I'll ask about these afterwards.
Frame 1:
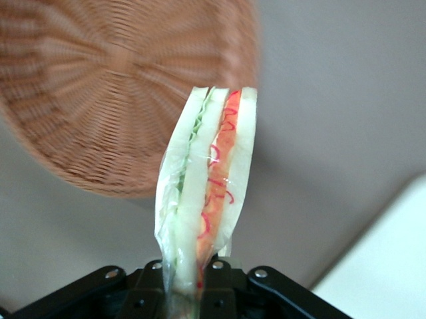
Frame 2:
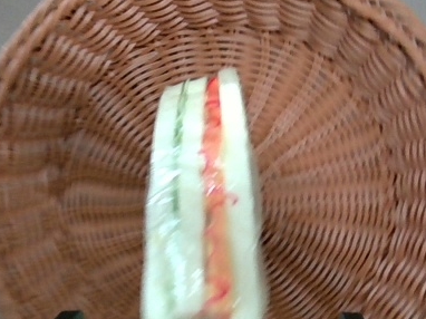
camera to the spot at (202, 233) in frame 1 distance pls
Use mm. 123 mm, roughly.
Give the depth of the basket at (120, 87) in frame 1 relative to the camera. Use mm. Looks like 298 mm.
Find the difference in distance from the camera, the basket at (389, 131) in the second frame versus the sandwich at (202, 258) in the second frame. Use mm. The basket at (389, 131) in the second frame sits 76 mm further back.
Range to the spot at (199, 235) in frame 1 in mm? About 122 mm.
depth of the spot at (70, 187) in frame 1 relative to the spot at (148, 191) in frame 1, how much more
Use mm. by 82 mm
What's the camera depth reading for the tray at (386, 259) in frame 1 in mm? It's about 310 mm away.
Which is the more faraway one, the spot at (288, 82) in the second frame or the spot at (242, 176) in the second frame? The spot at (288, 82) in the second frame, it's more distant.
